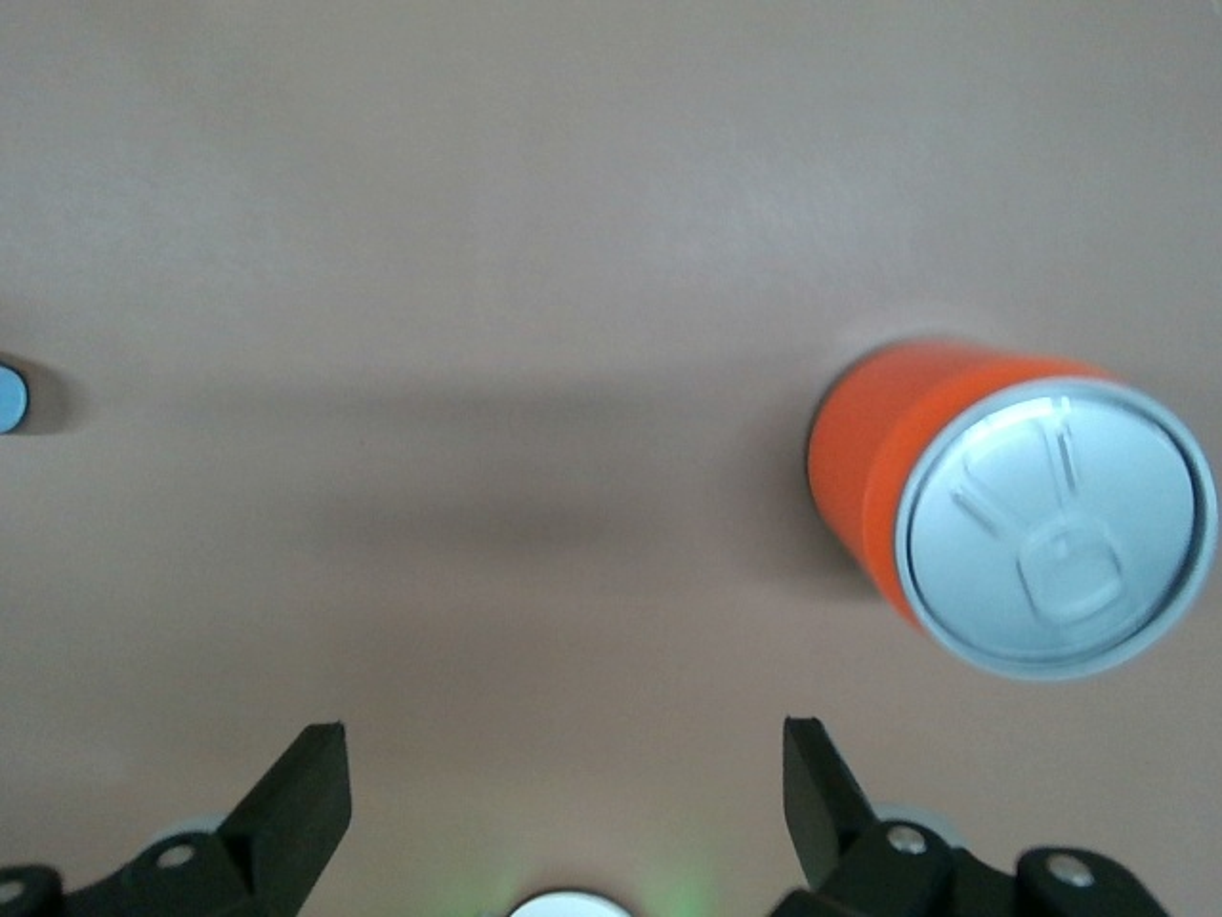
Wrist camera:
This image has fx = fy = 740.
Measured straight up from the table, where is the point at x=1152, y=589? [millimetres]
198 millimetres
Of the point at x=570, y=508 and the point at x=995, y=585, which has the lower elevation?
the point at x=570, y=508
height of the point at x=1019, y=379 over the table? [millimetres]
190 millimetres
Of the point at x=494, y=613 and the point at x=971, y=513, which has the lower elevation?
the point at x=494, y=613
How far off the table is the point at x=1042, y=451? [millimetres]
200 millimetres
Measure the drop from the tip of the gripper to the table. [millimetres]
432 millimetres
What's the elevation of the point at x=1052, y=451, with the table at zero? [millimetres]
200 millimetres
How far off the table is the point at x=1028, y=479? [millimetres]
200 millimetres
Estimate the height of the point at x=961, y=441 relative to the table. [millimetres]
200 millimetres
